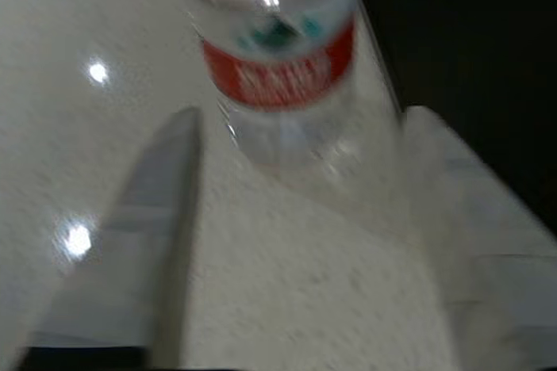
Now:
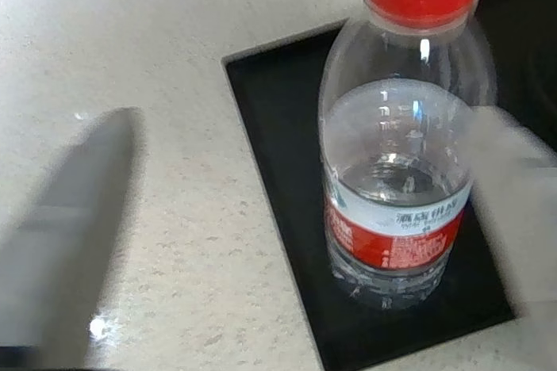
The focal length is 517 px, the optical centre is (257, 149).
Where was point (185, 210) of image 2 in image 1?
hidden
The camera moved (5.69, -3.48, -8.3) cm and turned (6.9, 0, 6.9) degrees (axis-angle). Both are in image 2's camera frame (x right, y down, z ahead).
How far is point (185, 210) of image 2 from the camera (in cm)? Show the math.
Match in image 1: hidden, so can't triangulate
Estimated depth ≈ 39.0 cm
